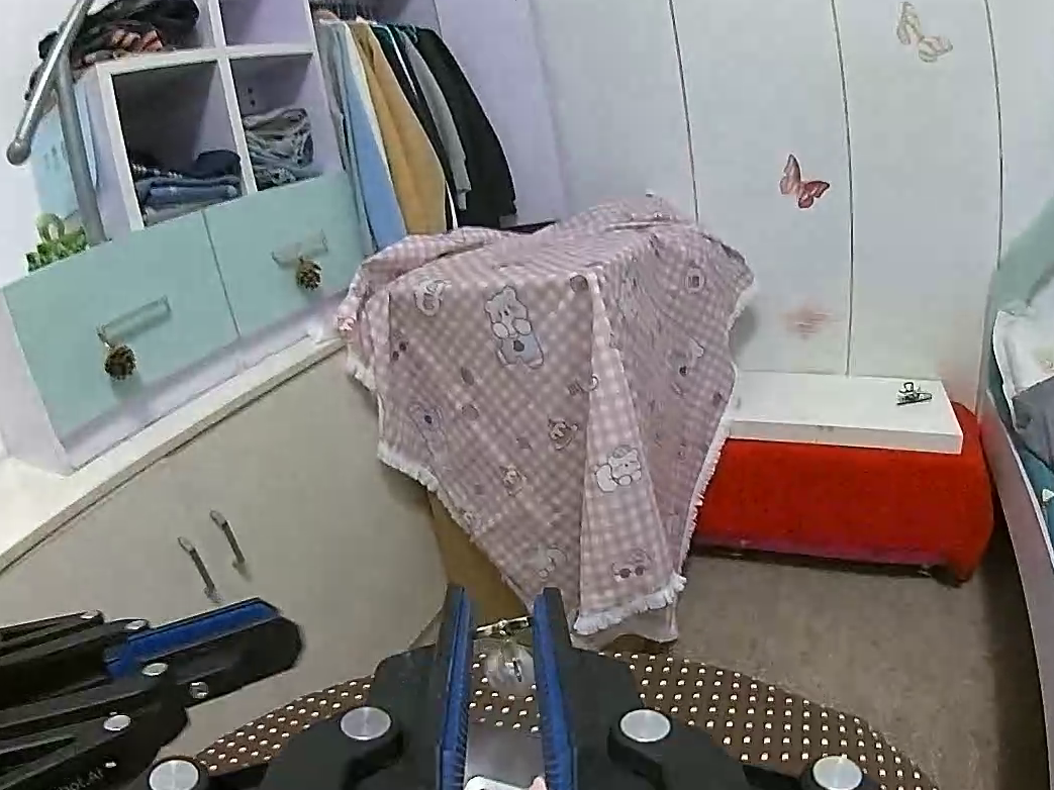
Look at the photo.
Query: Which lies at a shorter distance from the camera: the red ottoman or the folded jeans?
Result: The folded jeans, I think.
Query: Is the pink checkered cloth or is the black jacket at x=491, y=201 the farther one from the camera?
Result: I think the black jacket.
